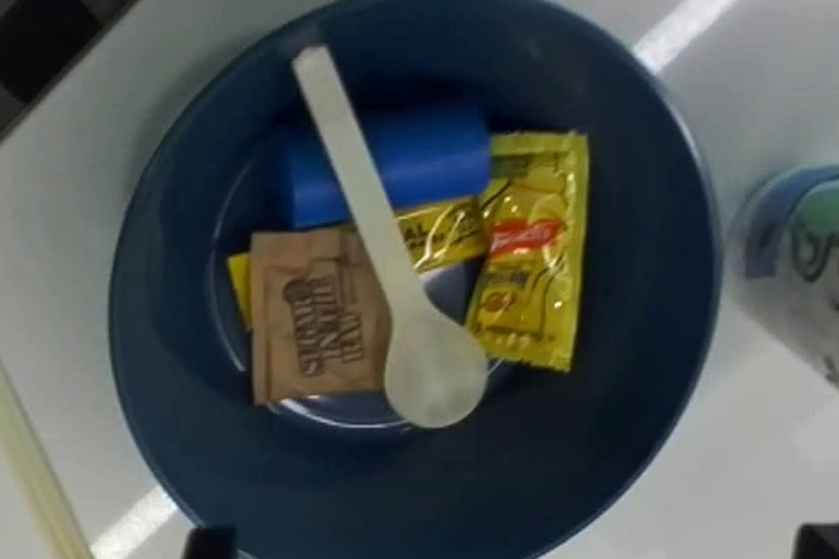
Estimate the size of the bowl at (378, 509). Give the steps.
Actual size ≈ 17.1 cm
Edge pixels: (150, 464), (676, 114)
Size in pixels = √((676 - 150)² + (464 - 114)²) = 632 px
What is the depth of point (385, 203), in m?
0.31
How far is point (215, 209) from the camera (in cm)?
31.6
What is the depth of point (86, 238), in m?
0.33
